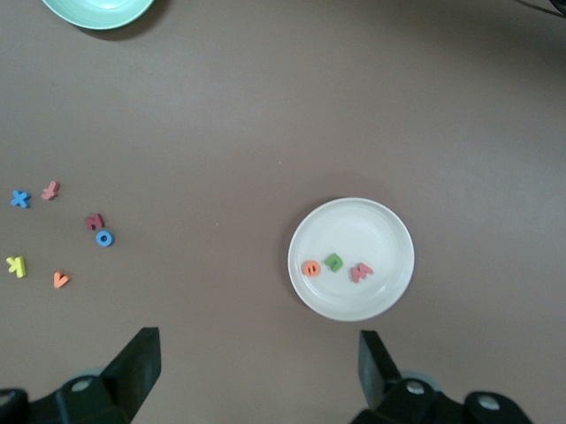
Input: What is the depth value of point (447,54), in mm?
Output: 518
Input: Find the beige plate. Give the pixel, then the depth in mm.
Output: (354,224), 548 mm
